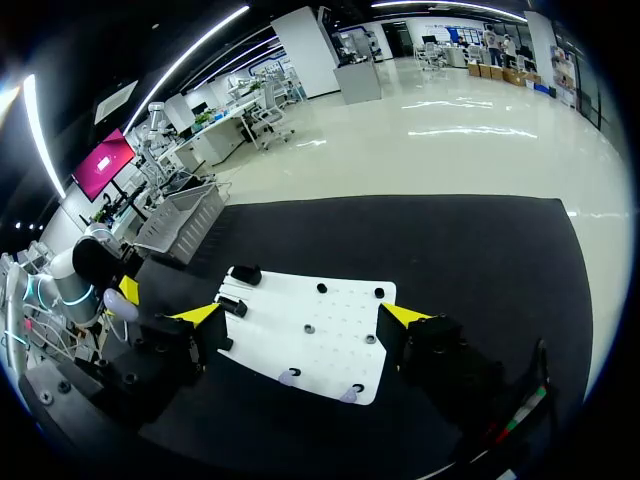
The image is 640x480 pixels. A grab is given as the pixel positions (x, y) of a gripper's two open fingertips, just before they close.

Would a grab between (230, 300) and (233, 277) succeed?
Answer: No

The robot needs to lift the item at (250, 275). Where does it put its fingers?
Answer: [[264, 266], [264, 290]]

